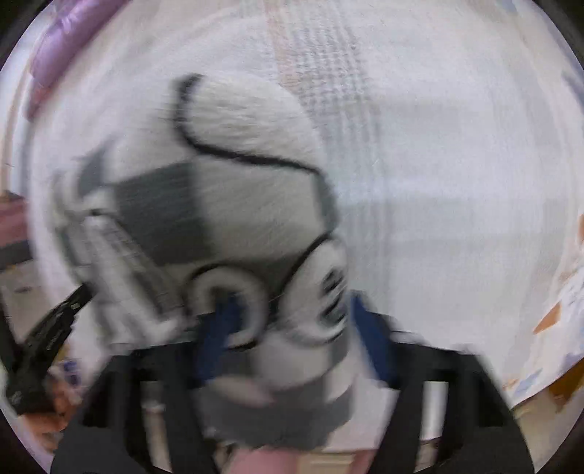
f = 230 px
Depth to point column 375, row 222, please. [inches] A rough figure will do. Tell me briefly. Answer: Somewhere near 6 in.
Depth-wise, which is further back, point column 126, row 380 or point column 338, row 79? Tell me briefly. Answer: Point column 338, row 79.
depth from camera for point column 360, row 106
[inches] A rough figure will do. Tell me briefly. Answer: Maybe 5 in.
What's the depth to point column 460, row 253, in inches? A rough figure will do. Tell me briefly. Answer: About 5 in.
Tell me how far into the scene point column 252, row 63 sits, measured from the camera. [inches] A rough figure will do. Tell me briefly. Answer: About 6 in from the camera.
Distance of point column 460, row 253 relative to point column 375, row 222, in inches? A rough figure will do. Tell me briefly. Answer: Roughly 3 in in a straight line.
